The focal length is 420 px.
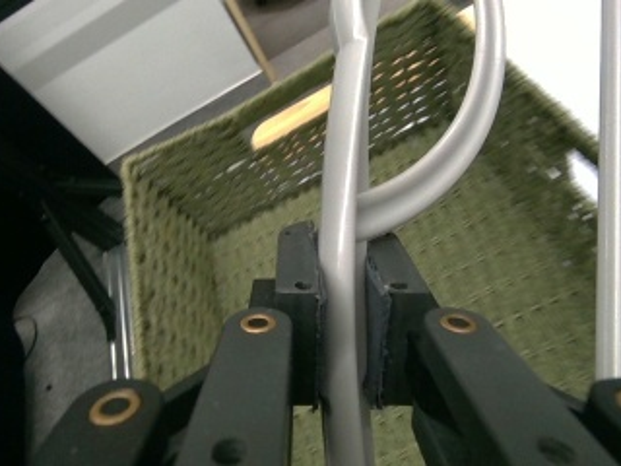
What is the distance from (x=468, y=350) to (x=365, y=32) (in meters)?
0.073

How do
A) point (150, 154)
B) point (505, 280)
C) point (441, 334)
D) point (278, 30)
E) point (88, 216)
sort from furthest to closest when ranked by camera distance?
point (278, 30) → point (88, 216) → point (150, 154) → point (505, 280) → point (441, 334)

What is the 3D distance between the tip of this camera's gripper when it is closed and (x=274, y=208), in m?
0.278

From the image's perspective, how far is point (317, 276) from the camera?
85 millimetres

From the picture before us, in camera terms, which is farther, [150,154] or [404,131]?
[404,131]

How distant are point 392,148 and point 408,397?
31.8 centimetres

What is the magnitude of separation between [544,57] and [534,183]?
17.1cm

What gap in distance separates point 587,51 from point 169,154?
358 millimetres

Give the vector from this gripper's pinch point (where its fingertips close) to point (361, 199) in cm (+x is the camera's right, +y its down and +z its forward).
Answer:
(0.7, -1.5, -1.8)

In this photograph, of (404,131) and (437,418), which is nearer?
(437,418)

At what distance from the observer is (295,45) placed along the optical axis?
1544 millimetres

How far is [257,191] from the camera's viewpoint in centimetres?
38.0

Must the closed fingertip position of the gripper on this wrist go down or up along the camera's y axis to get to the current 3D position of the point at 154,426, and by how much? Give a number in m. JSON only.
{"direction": "down", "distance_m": 0.019}

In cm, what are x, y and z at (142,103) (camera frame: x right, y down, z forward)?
(-55.0, -42.2, 134.9)

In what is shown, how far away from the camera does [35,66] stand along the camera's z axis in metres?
1.153

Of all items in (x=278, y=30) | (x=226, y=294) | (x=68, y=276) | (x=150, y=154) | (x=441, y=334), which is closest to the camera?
(x=441, y=334)

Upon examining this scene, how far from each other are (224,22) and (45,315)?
1050 mm

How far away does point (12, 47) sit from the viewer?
1097 millimetres

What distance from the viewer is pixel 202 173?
13.53 inches

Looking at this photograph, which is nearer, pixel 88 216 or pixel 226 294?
pixel 226 294

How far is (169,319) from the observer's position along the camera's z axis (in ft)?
0.873

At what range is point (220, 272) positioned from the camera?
1.225 feet

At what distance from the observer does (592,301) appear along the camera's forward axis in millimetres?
265

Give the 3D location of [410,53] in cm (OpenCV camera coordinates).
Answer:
(7.5, -13.5, 32.0)

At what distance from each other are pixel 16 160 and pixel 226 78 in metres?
0.684

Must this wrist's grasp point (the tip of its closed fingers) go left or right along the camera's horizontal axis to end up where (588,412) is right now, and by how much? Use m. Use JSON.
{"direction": "right", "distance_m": 0.035}

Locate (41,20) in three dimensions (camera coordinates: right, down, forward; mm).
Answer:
(-716, -566, 1080)
